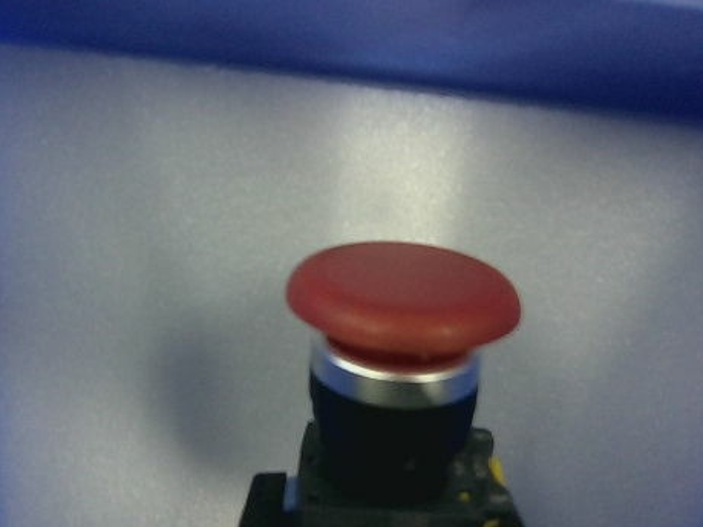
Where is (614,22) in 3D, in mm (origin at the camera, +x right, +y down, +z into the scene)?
(49, -45, 136)

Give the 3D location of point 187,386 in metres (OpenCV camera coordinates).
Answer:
(-0.043, 0.032, 0.184)

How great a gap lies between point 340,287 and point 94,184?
0.070 metres

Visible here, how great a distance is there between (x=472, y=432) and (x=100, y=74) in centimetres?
11.5

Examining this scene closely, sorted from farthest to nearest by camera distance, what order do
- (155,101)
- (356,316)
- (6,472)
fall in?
(6,472) > (155,101) > (356,316)

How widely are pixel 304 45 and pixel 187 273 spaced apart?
62mm

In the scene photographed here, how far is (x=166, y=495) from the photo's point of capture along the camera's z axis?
7.58 inches

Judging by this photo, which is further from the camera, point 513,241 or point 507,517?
point 513,241

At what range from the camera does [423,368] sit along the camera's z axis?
0.430 feet

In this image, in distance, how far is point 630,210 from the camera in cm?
17.5

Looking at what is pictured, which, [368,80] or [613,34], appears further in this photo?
[368,80]

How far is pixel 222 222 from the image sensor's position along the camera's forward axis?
0.171 meters

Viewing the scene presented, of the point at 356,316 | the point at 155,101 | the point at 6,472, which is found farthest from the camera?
the point at 6,472

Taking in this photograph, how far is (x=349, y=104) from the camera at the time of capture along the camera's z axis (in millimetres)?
164

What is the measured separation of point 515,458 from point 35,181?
141mm

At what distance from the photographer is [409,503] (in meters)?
0.137

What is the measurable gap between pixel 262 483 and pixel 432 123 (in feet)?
0.291

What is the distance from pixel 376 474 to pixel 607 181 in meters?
0.090

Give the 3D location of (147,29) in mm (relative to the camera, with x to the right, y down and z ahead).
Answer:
(-44, -51, 152)

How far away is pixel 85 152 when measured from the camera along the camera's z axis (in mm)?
164

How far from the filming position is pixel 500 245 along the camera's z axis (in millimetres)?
176

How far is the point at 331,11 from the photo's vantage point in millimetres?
140
